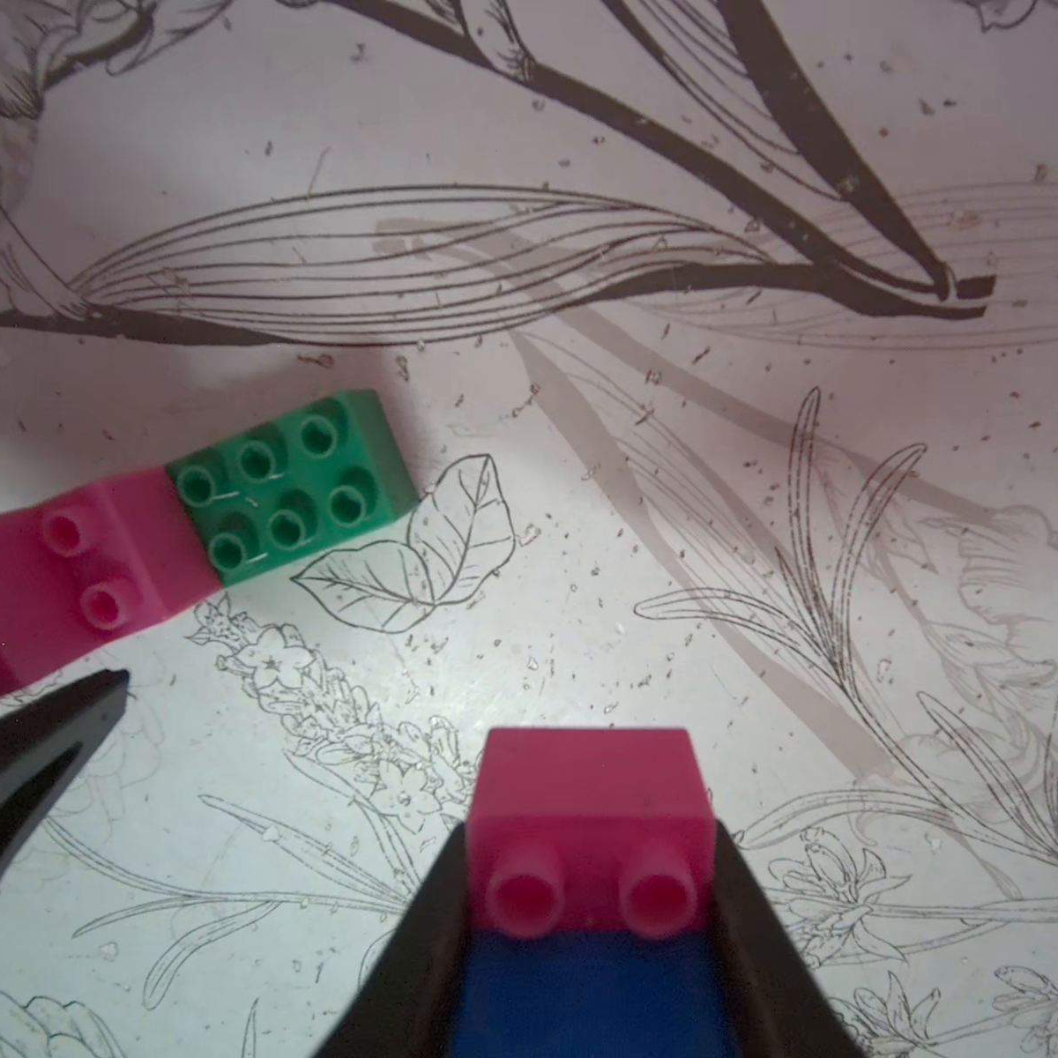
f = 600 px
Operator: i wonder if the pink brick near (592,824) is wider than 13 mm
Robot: Yep.
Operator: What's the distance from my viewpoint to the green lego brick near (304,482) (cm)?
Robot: 14.3 cm.
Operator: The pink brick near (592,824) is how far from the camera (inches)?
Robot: 2.8 in.
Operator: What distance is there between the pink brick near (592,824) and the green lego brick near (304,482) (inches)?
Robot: 4.2 in.
